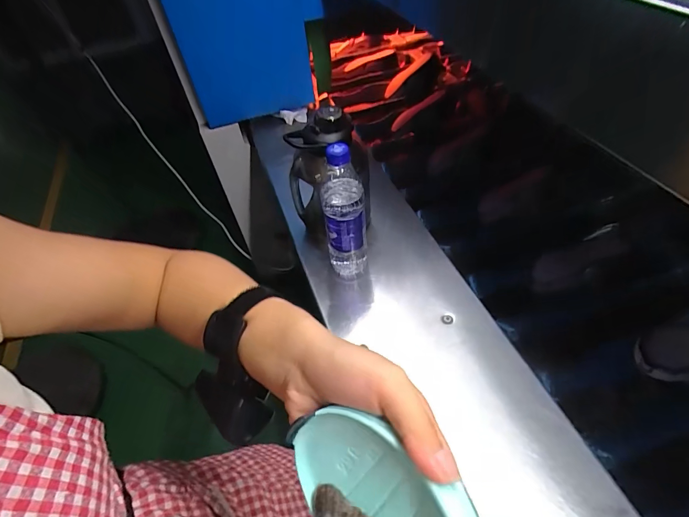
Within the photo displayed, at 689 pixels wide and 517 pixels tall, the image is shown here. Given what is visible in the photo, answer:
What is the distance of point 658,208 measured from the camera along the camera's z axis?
663mm

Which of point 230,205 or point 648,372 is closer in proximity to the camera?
point 648,372

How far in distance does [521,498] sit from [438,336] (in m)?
0.212

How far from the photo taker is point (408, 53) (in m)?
1.375

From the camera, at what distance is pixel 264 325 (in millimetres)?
253

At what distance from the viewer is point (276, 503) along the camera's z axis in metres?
0.401

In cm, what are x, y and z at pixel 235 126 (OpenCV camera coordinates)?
(-30.9, -37.4, 107.2)

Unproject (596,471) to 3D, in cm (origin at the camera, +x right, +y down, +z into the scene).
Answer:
(28.2, 23.8, 42.3)

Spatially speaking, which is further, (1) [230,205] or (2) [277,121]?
(1) [230,205]

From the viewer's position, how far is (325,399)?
0.211 meters

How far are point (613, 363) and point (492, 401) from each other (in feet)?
0.590

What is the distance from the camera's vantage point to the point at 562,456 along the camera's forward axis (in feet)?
1.425

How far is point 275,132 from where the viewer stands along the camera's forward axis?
3.279 feet

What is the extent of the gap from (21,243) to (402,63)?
4.261 feet

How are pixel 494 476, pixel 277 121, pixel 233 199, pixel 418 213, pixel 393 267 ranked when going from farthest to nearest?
pixel 233 199, pixel 277 121, pixel 418 213, pixel 393 267, pixel 494 476

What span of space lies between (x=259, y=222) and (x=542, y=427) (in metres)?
1.136

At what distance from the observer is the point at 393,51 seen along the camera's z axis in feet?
4.365

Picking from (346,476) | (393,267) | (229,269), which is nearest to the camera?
(346,476)

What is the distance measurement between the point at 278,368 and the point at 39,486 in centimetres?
13.1

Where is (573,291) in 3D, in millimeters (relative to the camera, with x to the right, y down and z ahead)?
(384, 55, 632)

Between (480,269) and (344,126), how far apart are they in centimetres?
36.1

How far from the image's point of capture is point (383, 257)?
2.225 ft

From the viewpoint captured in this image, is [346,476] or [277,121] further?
[277,121]
